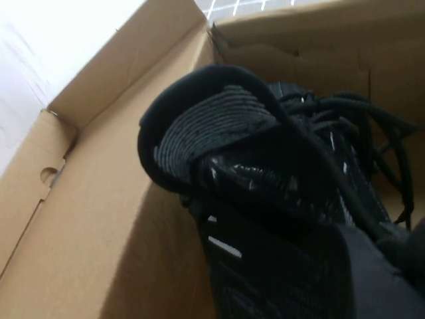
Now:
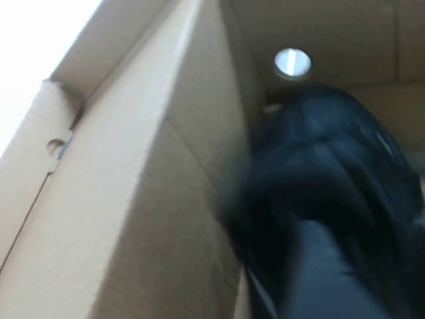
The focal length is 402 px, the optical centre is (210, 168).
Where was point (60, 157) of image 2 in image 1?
[52, 185]
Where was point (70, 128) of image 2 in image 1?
[63, 157]
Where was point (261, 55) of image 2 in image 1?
hidden
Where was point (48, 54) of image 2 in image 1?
[47, 85]
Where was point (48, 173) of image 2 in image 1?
[40, 200]
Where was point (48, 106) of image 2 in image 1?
[44, 135]
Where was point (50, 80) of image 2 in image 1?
[47, 110]
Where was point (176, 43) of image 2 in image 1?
hidden
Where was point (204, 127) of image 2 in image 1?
hidden
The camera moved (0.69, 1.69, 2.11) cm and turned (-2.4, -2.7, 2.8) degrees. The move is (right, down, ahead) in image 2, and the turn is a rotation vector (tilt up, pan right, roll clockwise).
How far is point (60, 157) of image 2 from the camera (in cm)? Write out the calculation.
Match in image 1: (52, 185)
Lens distortion: small
Corrected for the turn = (52, 185) rotated by (2.4, 2.7, -2.8) degrees = (74, 175)
Shift in y = 175 − 157 = 18 px
Pixels from centre = 175 − 168 = 7 px
Depth = (focal length × move down − pixels from centre × move ahead) / shift = (402 × 1.69 − 7 × 2.11) / 18 = (679.38 − 14.77) / 18 = 664.61 / 18 = 36.9 cm
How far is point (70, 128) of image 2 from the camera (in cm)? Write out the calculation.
Match in image 1: (63, 157)
Lens distortion: small
Corrected for the turn = (63, 157) rotated by (2.4, 2.7, -2.8) degrees = (83, 147)
Shift in y = 147 − 128 = 19 px
Pixels from centre = 147 − 168 = -21 px
Depth = (focal length × move down − pixels from centre × move ahead) / shift = (402 × 1.69 − (-21) × 2.11) / 19 = (679.38 − (-44.31)) / 19 = 723.69 / 19 = 38.1 cm
